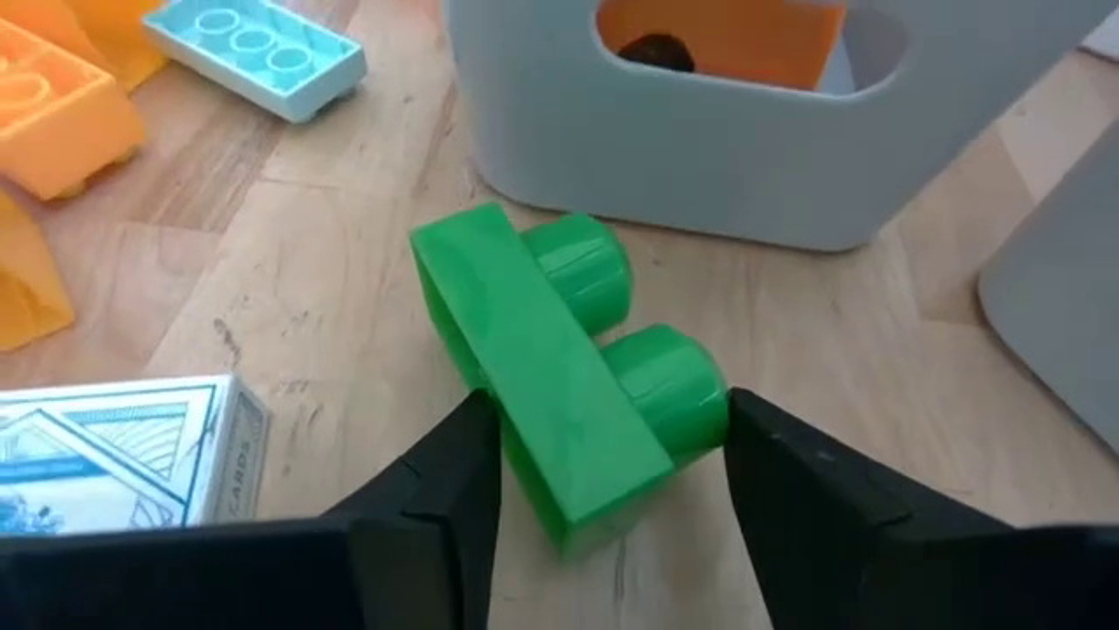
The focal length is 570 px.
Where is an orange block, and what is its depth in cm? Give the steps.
Location: (72, 125)
Edge pixels: (71, 53), (71, 193)
Span in pixels = 193 - 53 = 140 px
Real span ≈ 3.5 cm
Depth = focal length · real span / span in pixels = 570 · 3.5 / 140 = 14.2 cm
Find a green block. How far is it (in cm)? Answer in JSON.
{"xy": [616, 410], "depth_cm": 8.2}
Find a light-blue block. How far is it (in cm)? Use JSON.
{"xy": [250, 44], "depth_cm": 17.6}
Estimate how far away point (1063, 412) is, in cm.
13.4
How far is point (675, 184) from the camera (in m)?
0.139
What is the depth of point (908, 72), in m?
0.105
